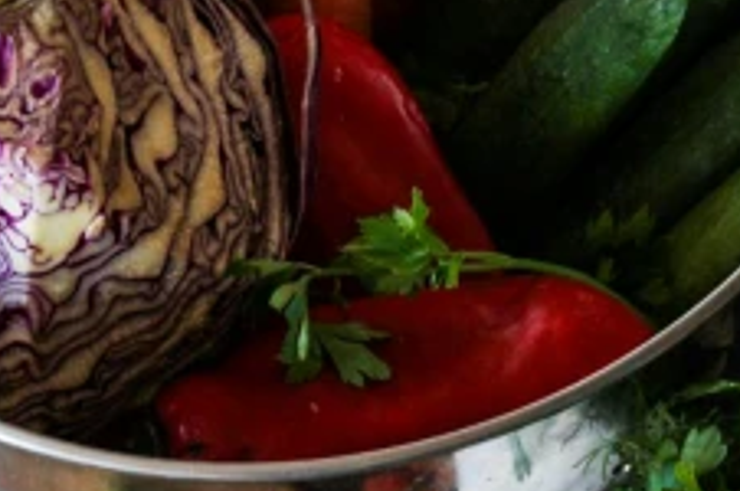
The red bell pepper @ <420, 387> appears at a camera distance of 83.6 cm.
